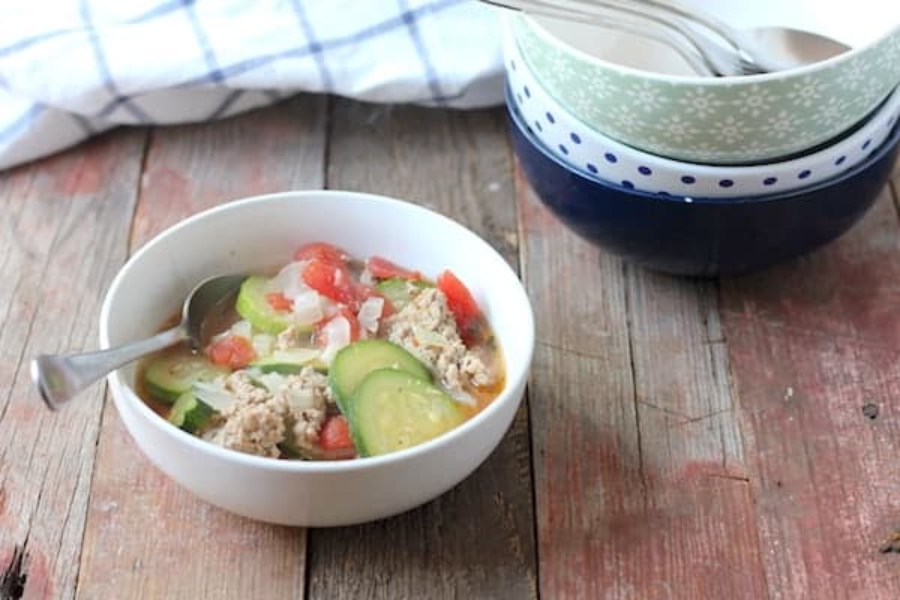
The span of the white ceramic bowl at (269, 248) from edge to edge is 159 mm.
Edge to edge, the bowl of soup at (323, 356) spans 156 mm.
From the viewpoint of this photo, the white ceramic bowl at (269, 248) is 853 mm away.
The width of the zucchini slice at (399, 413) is 39 mm.
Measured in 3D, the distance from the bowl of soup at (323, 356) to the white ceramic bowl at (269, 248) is 75 mm.
